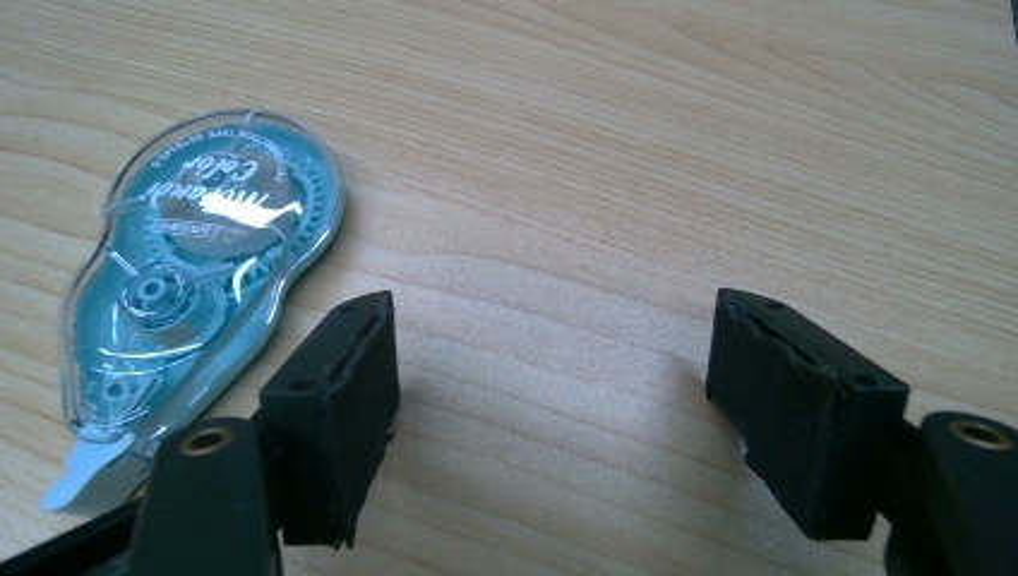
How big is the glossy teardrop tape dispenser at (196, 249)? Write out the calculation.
Actual size ≈ 8.0 cm
Opposite edges: (77, 437), (281, 117)
Apparent size = sqrt((281 - 77)^2 + (437 - 117)^2) = 379 px
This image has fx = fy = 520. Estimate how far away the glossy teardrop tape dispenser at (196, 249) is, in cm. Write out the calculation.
Depth = focal length * actual size / apparent size = 520 * 8.0 / 379 = 11.0 cm
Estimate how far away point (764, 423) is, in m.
0.08
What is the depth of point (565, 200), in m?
0.13
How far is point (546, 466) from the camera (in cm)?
10.2
